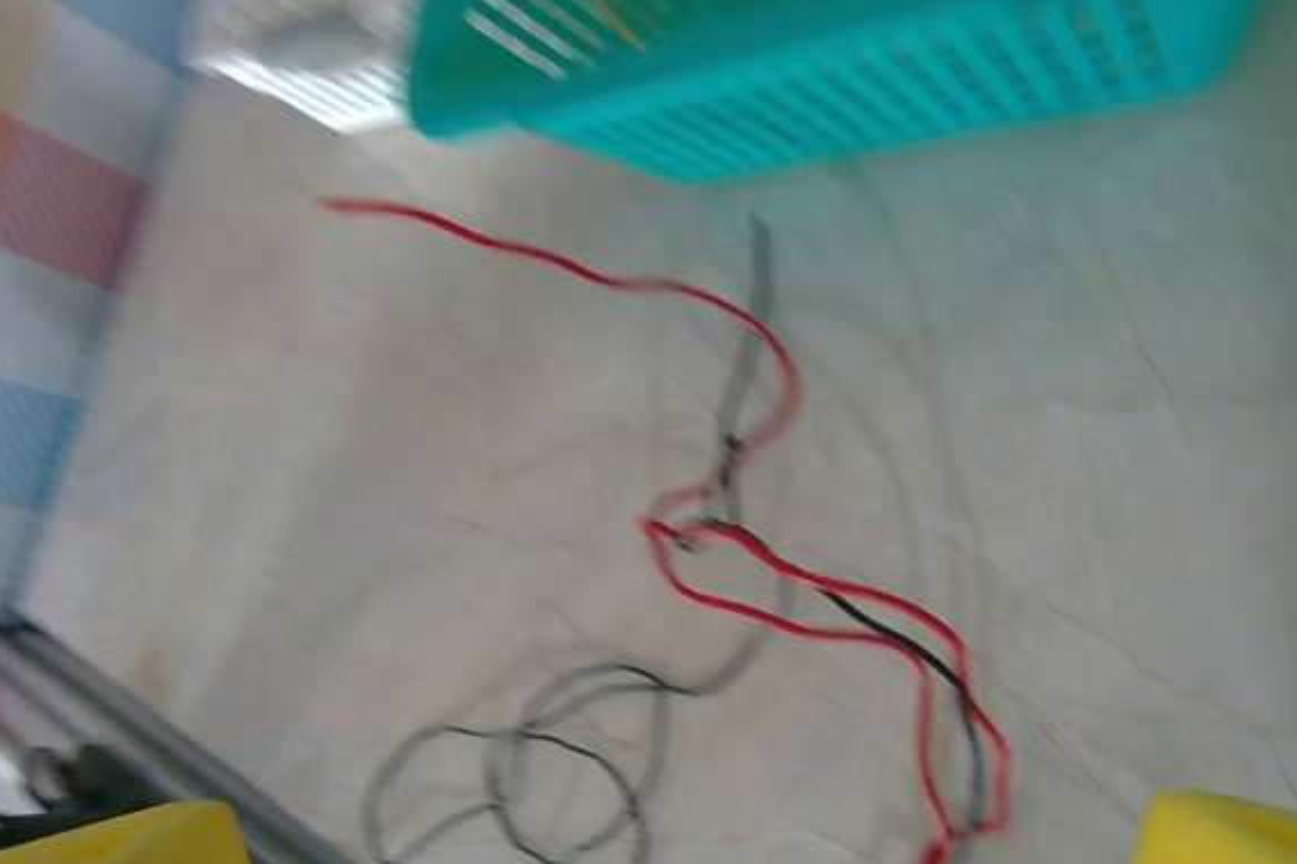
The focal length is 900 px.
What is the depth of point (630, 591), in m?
0.324
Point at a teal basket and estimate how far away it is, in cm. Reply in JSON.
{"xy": [689, 69], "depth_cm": 21.5}
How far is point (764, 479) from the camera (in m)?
0.302
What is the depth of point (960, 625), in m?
0.256
